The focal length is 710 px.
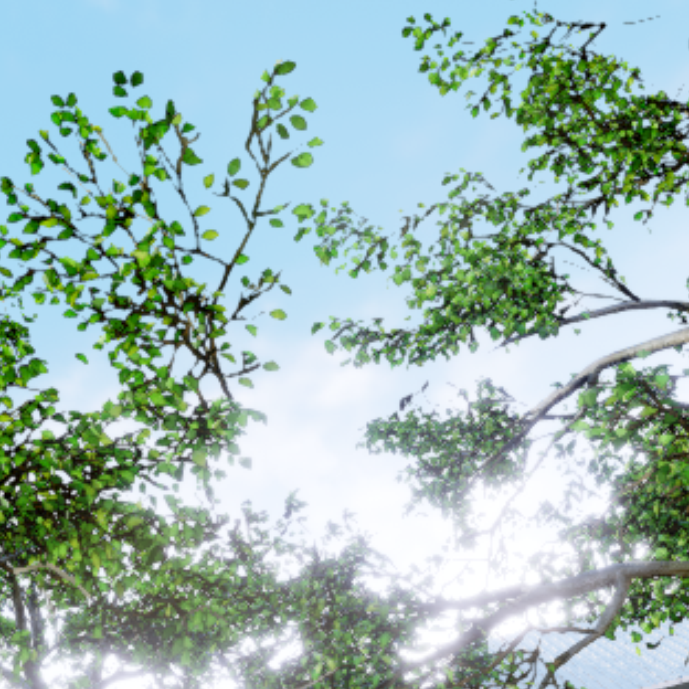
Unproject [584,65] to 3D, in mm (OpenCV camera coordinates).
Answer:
(2231, -2606, 7386)

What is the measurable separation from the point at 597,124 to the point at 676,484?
14.9 feet

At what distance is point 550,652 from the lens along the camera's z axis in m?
29.3

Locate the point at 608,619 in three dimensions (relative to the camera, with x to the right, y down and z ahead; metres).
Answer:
(2.68, 2.88, 7.34)

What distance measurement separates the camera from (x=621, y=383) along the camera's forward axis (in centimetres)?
447

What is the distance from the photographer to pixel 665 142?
329 inches

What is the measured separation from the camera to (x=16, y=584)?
1380 cm

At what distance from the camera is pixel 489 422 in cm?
1254

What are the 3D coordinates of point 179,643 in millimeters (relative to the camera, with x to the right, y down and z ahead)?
(-1165, 2115, 4665)

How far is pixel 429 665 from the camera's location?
19.2 feet

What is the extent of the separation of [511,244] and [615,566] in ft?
13.7

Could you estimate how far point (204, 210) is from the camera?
5601mm

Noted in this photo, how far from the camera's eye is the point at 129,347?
4.79 meters

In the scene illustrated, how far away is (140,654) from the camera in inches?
179
